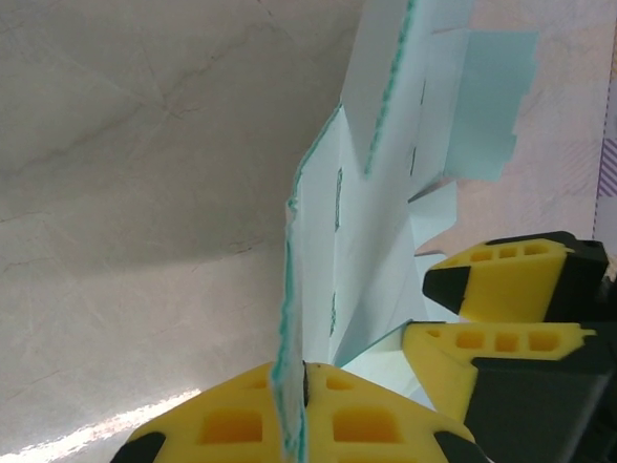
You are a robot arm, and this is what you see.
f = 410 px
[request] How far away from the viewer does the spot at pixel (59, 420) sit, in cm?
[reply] Roughly 14.5 cm.
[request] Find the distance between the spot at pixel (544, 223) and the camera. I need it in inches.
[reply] Roughly 18.1 in from the viewpoint.
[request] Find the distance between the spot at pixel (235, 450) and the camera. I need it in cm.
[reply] Maybe 5.7 cm.
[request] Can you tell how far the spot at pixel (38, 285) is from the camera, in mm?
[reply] The depth is 136 mm.
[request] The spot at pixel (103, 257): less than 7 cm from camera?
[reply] No.
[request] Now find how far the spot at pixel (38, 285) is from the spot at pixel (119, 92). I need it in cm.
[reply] Estimated: 7.4 cm.
